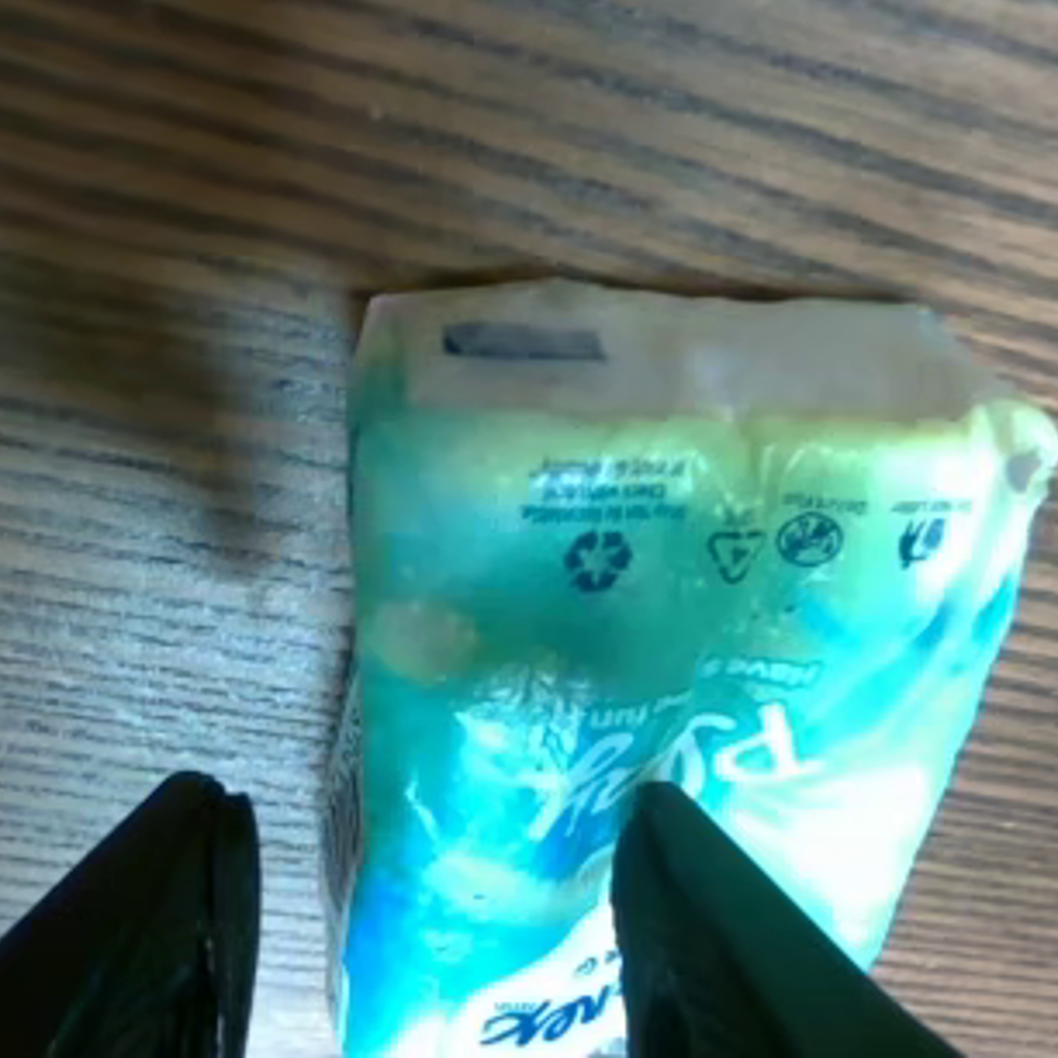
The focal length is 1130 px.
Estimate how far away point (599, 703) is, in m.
0.09
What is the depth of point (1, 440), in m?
0.10
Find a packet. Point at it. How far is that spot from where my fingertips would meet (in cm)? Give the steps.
Where the fingertips would meet: at (410, 835), depth ≈ 9.5 cm
Packet: at (700, 492), depth ≈ 8.4 cm
Ahead = object depth − fingertip depth = 8.4 − 9.5 = -1.1 cm
Right of the fingertips ≈ 2.2 cm
Down from the fingertips ≈ -3.0 cm
Distance = √(ahead² + right² + down²) = √((-1.1)² + 2.2² + (-3.0)²) = 3.9 cm
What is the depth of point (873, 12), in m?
0.09
